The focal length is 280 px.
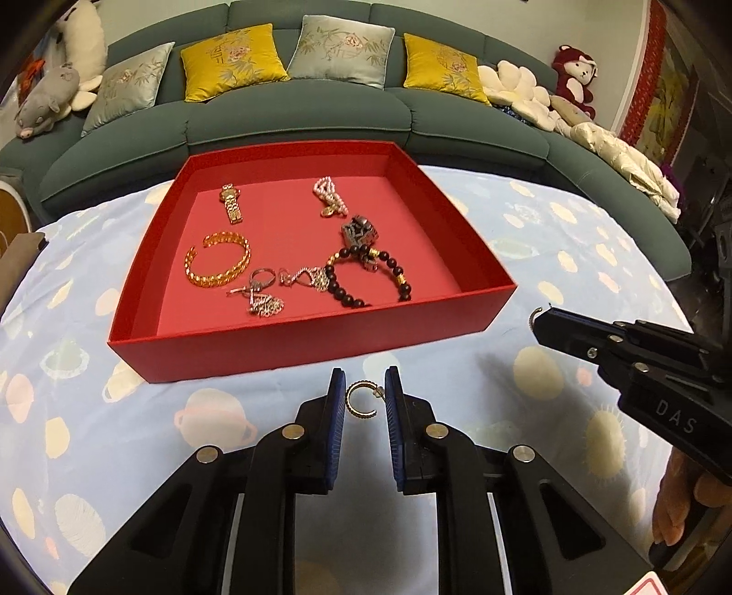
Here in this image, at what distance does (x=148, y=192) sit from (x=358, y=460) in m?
0.38

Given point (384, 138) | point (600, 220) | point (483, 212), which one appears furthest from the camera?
point (384, 138)

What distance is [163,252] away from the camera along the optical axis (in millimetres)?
178

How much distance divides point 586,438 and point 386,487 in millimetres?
157

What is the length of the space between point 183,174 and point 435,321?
269mm

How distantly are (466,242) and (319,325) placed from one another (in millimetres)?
135

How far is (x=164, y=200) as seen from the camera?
0.18m

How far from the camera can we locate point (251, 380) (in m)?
0.15

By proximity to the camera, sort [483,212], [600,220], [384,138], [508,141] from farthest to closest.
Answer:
[508,141], [384,138], [600,220], [483,212]

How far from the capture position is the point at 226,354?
0.437 feet

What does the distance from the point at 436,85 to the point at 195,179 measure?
1173 mm

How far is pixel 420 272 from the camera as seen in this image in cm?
22.7

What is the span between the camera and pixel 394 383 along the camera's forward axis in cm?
10.8

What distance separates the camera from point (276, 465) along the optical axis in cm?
6.4

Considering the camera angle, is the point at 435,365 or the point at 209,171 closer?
the point at 435,365

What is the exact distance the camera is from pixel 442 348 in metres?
0.19

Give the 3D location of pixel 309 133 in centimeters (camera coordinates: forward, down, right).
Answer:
(69.9, -50.3, -16.8)

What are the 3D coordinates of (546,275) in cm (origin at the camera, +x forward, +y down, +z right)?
(25.7, -3.4, 18.9)

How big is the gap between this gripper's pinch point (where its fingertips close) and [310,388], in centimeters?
4.4

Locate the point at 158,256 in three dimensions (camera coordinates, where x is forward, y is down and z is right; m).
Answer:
(0.171, -0.039, -0.159)

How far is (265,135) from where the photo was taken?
662mm

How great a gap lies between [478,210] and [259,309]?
0.900 feet

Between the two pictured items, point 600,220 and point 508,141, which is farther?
point 508,141

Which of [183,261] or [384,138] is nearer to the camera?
[183,261]

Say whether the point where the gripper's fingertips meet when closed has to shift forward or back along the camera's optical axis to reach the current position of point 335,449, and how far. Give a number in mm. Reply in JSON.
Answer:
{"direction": "back", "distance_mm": 50}

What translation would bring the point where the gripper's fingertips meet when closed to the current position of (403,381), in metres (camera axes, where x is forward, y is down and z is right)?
(0.037, 0.010, 0.022)

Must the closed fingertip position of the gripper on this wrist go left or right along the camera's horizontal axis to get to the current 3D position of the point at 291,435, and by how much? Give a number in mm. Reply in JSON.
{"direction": "left", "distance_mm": 23}
